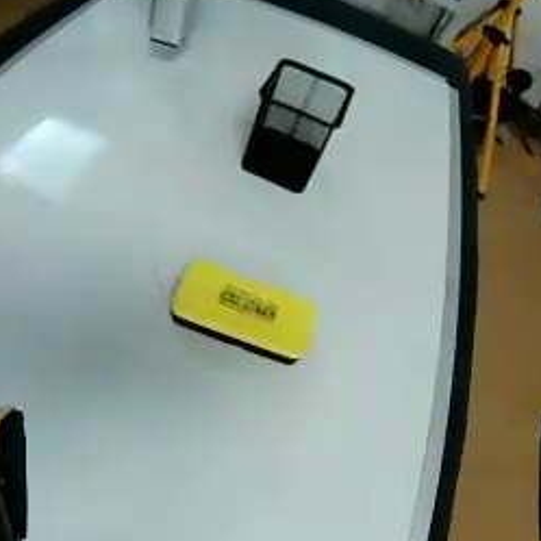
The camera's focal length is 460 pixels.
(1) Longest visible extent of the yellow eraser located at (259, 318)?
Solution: 11.0 centimeters.
